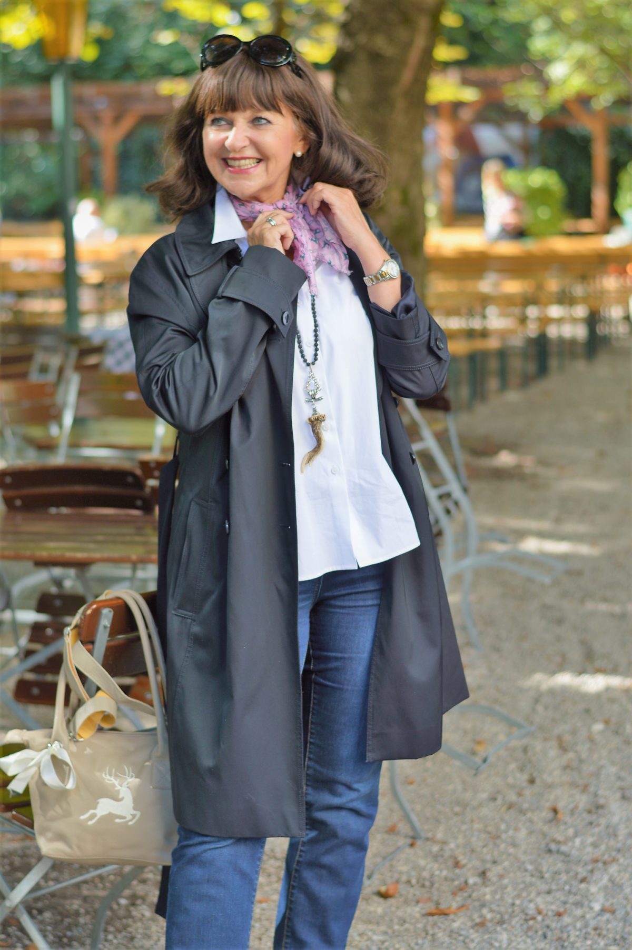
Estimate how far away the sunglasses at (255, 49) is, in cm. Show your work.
Opposite edges: (201, 50), (295, 57)
True size ≈ 14.0 cm
Size in pixels = √((295 − 201)² + (57 − 50)²) = 94 px
Focal length ≈ 1980 px
Distance = focal length × true size / size in pixels = 1980 × 14.0 / 94 = 294.9 cm
